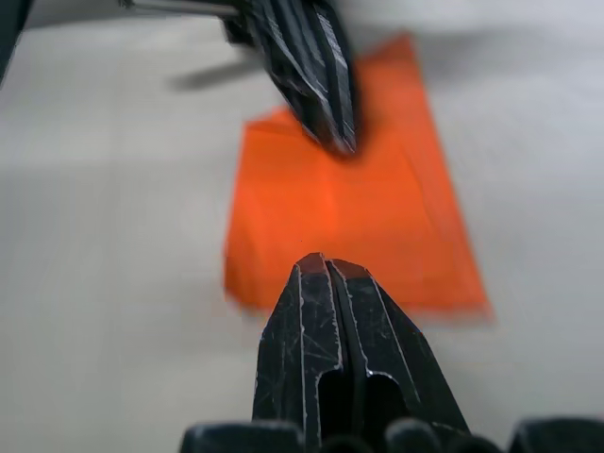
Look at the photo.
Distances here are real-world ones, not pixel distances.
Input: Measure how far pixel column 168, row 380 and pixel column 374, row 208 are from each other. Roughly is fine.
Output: Close to 7 cm.
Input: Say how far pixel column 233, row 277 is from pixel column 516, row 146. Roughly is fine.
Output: Roughly 10 cm.
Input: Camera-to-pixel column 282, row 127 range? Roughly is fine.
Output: It's roughly 13 cm from the lens.
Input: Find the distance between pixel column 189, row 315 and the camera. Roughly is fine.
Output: Estimated at 9 cm.
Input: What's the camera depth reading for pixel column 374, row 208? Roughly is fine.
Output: 11 cm, roughly.
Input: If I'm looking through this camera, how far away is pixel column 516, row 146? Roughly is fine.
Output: I'd say 12 cm.
